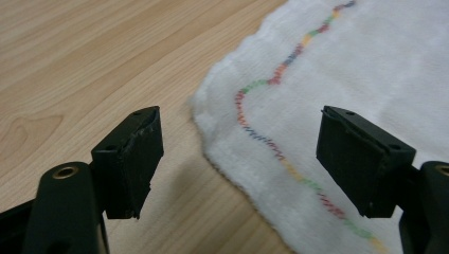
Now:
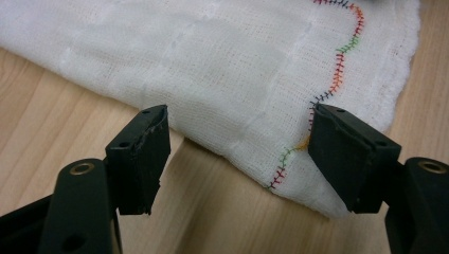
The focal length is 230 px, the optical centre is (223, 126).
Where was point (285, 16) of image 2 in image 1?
out of view
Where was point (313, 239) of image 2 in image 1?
out of view
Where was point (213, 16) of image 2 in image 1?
out of view
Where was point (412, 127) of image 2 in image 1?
out of view
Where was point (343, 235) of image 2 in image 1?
out of view
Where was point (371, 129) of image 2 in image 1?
on the gripper
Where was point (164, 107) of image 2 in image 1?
on the gripper
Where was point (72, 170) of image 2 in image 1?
on the gripper
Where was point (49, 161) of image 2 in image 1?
out of view
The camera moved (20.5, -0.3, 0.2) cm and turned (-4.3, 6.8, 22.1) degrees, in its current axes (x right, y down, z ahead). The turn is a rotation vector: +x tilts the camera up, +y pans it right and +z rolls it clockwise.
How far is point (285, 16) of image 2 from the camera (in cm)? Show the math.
Same point in image 1: out of view, so can't triangulate
Estimated depth: about 12.3 cm
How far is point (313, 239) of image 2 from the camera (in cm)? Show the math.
Same point in image 1: out of view, so can't triangulate
Estimated depth: about 9.4 cm
